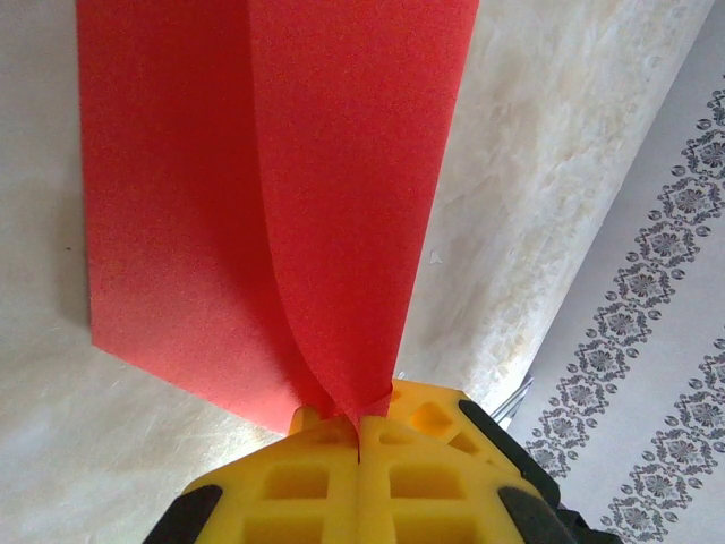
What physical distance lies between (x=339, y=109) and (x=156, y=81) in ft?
0.13

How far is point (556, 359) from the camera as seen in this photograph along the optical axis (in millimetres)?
660

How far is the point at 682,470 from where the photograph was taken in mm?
583

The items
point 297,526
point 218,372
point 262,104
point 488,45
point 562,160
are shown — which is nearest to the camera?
point 297,526

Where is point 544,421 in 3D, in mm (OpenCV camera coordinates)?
(290, 222, 679)

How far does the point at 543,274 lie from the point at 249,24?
15.13 inches

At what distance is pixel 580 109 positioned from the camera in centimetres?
27.8

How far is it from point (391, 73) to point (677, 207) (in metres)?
0.61

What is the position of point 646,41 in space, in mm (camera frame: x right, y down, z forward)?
(216, -174, 327)

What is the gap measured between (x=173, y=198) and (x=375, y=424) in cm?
5.9

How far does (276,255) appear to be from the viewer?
0.356 ft

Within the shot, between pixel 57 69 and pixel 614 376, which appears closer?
pixel 57 69

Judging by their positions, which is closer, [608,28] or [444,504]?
[444,504]

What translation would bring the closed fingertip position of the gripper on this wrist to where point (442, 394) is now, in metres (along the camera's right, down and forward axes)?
(0.027, 0.004, 0.049)

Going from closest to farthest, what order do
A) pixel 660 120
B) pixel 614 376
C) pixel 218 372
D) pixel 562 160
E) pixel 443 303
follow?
1. pixel 218 372
2. pixel 443 303
3. pixel 562 160
4. pixel 660 120
5. pixel 614 376

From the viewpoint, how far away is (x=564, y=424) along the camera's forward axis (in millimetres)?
663

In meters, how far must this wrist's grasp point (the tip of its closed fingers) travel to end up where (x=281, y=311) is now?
0.04

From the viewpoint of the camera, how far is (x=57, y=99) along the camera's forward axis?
6.9 centimetres

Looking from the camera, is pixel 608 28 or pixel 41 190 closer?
pixel 41 190

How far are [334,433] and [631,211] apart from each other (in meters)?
0.64

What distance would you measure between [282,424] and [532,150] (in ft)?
0.64

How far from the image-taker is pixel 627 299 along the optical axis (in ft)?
1.97

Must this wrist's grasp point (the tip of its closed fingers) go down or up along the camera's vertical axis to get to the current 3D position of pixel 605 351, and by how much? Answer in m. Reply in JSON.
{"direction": "down", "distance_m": 0.073}

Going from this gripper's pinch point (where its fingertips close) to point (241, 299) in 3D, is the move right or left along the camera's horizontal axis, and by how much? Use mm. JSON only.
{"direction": "left", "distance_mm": 28}

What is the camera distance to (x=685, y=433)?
578mm

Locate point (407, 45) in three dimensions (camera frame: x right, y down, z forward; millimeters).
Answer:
(13, -56, 107)

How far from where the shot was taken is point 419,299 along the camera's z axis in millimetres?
214
